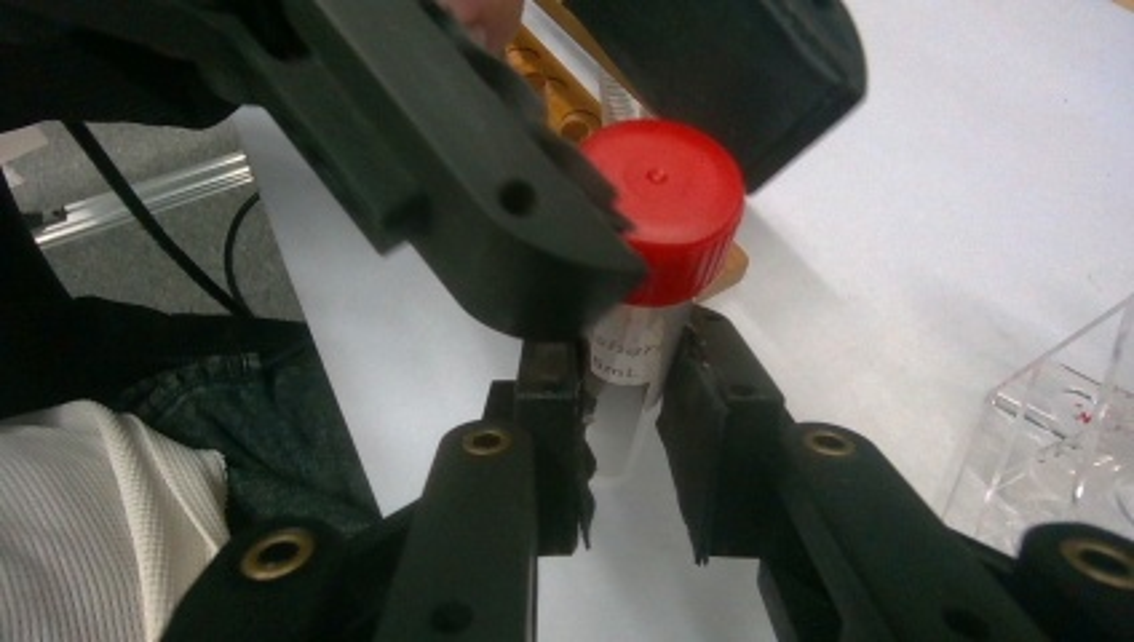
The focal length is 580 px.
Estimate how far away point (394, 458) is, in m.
0.206
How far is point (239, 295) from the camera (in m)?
1.022
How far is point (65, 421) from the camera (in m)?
0.257
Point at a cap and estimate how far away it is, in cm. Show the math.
Pixel: (672, 172)
Opposite edges: (649, 122), (699, 289)
Size in pixels = √((699 − 649)² + (289 − 122)²) = 174 px
Physical size ≈ 1.7 cm
Depth = focal length × physical size / size in pixels = 580 × 1.7 / 174 = 5.7 cm
